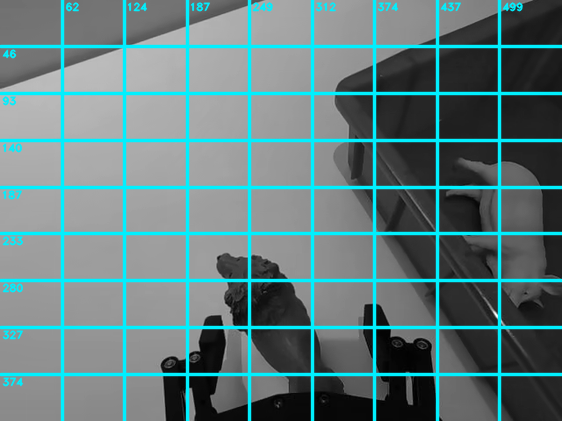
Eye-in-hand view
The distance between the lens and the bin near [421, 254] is 0.193 m.
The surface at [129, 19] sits 0.350 m from the camera.
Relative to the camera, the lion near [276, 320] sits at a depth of 0.152 m.
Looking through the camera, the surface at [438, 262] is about 0.174 m away.
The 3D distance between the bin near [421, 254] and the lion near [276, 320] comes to 0.093 m.
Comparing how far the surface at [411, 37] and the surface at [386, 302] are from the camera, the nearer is the surface at [386, 302].
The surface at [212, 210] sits 0.249 m from the camera.
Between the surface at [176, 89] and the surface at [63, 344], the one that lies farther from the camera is the surface at [176, 89].
